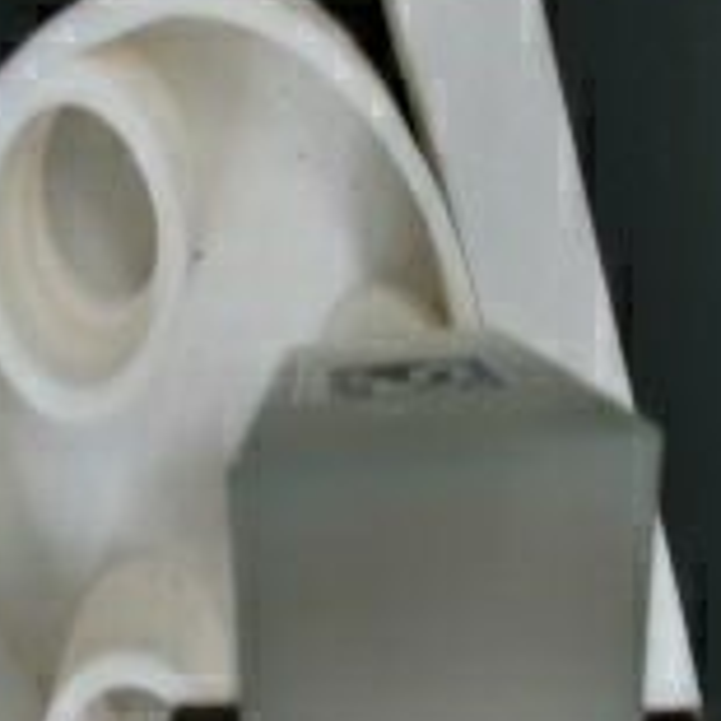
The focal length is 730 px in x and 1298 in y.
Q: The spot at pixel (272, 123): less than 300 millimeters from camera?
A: Yes.
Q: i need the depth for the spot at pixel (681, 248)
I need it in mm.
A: 158 millimeters.
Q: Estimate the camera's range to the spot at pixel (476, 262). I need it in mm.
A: 123 millimeters.
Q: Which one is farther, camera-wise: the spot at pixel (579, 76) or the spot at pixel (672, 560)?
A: The spot at pixel (672, 560).
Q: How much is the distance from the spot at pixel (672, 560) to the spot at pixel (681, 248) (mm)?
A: 43 millimeters.
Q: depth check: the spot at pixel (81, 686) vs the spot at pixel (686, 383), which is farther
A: The spot at pixel (686, 383).
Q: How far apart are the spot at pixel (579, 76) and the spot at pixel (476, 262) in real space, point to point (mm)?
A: 43 millimeters.
